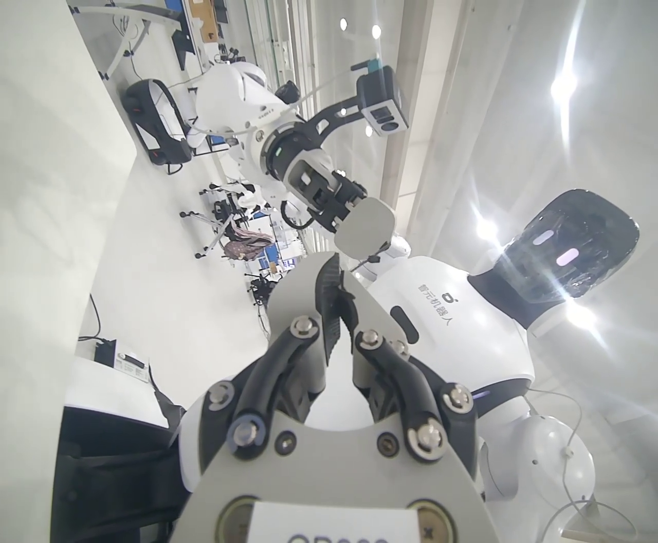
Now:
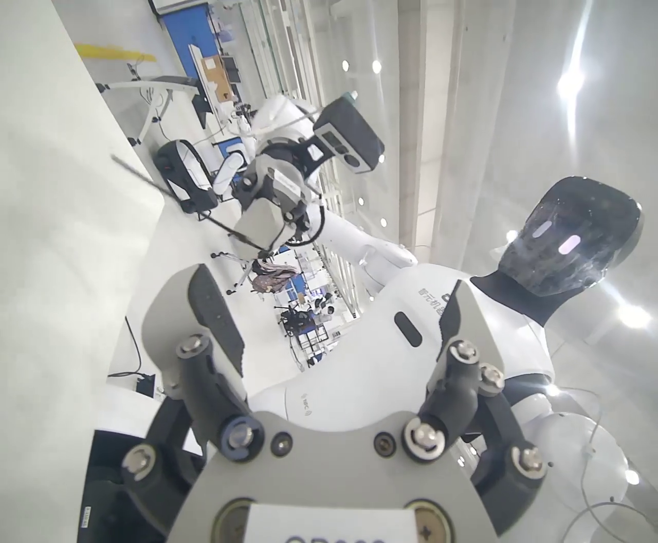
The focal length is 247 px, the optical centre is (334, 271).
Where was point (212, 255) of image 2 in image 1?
[181, 214]
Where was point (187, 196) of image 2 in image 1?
[156, 145]
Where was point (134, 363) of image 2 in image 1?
[93, 327]
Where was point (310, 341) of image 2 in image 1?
hidden
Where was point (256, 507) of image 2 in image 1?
on the gripper
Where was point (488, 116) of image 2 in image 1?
[481, 106]
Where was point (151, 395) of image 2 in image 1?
[111, 363]
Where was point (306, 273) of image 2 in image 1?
[280, 242]
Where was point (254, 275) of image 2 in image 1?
[226, 240]
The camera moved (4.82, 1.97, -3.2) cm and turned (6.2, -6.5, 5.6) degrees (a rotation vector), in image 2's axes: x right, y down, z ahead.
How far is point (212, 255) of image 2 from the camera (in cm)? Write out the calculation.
In image 1: (181, 214)
Lens distortion: small
Without the rotation = (181, 214) rotated by (-6.2, 6.5, -5.6) degrees = (216, 257)
Parallax in x = 216 − 212 = 4 px, too small to triangulate
Depth ≈ 281.9 cm
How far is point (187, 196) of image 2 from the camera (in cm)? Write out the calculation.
In image 1: (156, 145)
Lens distortion: too large to triangulate
Depth ≈ 239.1 cm
